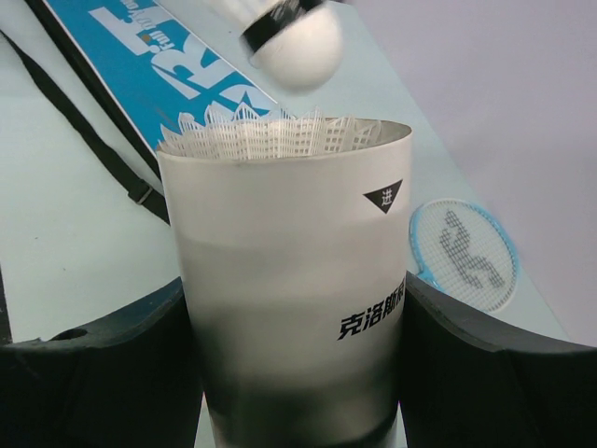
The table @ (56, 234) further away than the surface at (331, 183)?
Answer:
yes
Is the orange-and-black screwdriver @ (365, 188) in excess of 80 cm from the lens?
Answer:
There isn't an orange-and-black screwdriver in this view.
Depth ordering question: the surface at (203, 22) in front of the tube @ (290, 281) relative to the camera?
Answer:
no
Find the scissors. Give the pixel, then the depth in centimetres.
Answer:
I can't tell, because I don't see any scissors.
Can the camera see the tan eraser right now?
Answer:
no
